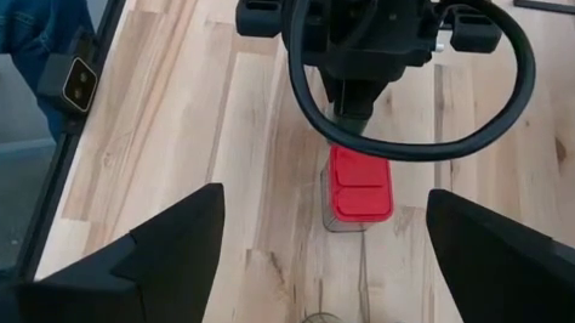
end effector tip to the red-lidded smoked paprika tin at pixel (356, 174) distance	20.7 centimeters.
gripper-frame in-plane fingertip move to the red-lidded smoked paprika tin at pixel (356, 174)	Right: 4.0 centimeters, down: 8.2 centimeters.
